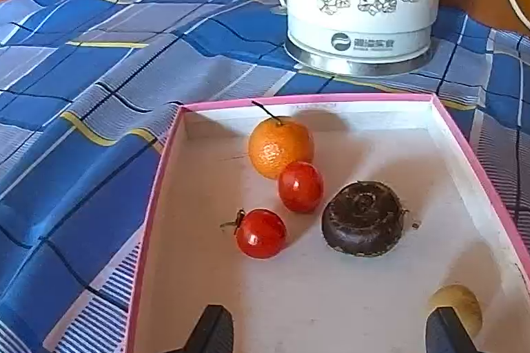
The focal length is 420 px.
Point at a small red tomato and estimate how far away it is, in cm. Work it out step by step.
Position in the image: (298, 181)
Opposite edges: (300, 161), (300, 212)
Apparent size = 212 - 161 = 51 px
Real size ≈ 2.9 cm
Distance = focal length · real size / apparent size = 420 · 2.9 / 51 = 23.9 cm
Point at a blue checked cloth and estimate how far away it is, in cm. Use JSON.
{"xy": [61, 156], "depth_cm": 27.1}
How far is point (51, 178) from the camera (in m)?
0.258
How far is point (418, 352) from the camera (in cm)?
18.7
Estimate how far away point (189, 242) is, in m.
0.227
